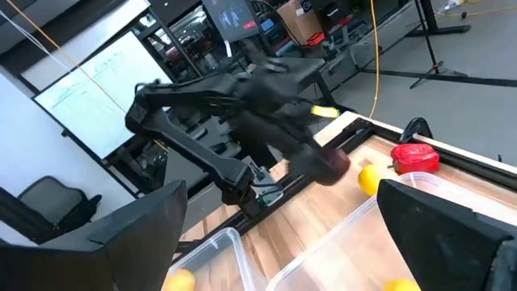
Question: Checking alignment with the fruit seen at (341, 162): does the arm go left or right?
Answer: right

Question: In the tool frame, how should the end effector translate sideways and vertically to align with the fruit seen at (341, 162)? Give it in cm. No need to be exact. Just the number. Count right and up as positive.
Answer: 13, -14

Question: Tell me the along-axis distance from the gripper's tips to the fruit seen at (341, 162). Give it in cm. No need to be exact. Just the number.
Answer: 34

